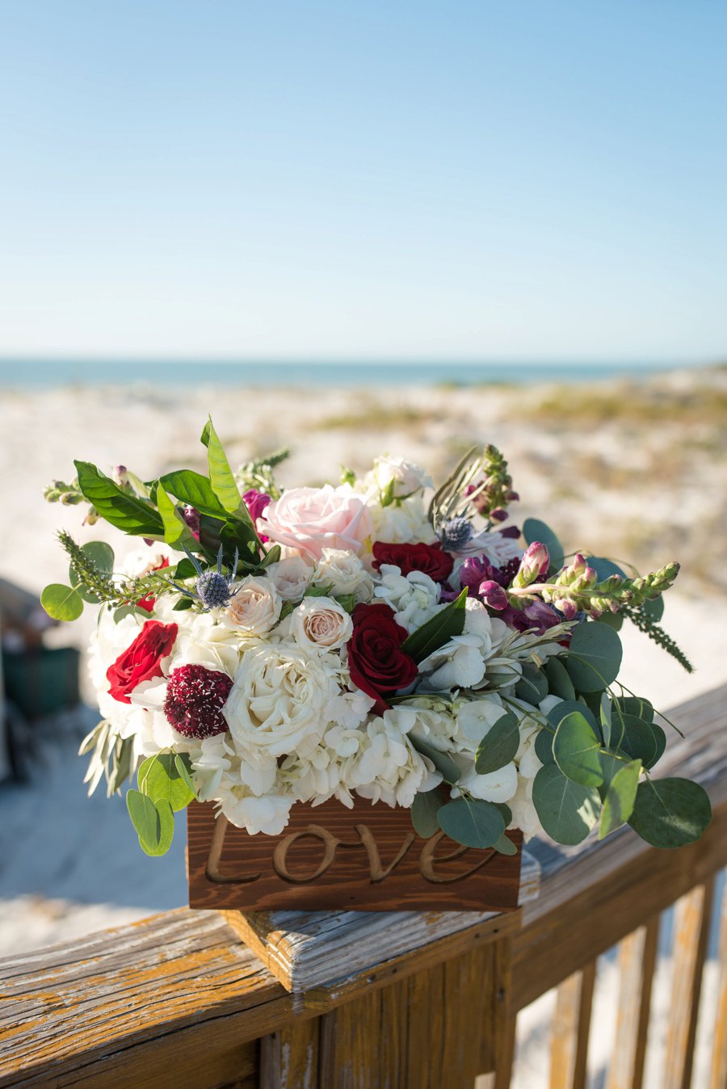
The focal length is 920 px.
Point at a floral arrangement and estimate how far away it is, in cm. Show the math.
Pixel: (363, 654)
Edge pixels: (47, 589), (705, 796)
Size in pixels = sqrt((705 - 47)^2 + (796 - 589)^2) = 690 px
Physical size ≈ 48.3 cm
Depth = focal length * physical size / size in pixels = 920 * 48.3 / 690 = 64.4 cm
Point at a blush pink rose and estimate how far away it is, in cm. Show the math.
Pixel: (317, 519)
Edge pixels: (257, 521), (370, 519)
Size in pixels = sqrt((370 - 257)^2 + (521 - 519)^2) = 113 px
Physical size ≈ 8.6 cm
Depth = focal length * physical size / size in pixels = 920 * 8.6 / 113 = 70.0 cm
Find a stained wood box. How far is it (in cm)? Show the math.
Pixel: (344, 864)
Edge pixels: (187, 855), (517, 875)
Size in pixels = sqrt((517 - 187)^2 + (875 - 855)^2) = 331 px
Physical size ≈ 25.4 cm
Depth = focal length * physical size / size in pixels = 920 * 25.4 / 331 = 70.6 cm
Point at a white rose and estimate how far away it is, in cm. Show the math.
Pixel: (281, 700)
Edge pixels: (238, 754), (317, 653)
Size in pixels = sqrt((317 - 238)^2 + (754 - 653)^2) = 128 px
Physical size ≈ 8.6 cm
Depth = focal length * physical size / size in pixels = 920 * 8.6 / 128 = 61.8 cm
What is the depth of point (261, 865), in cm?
70.2
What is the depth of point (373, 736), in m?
0.62
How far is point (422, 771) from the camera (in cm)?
62.8
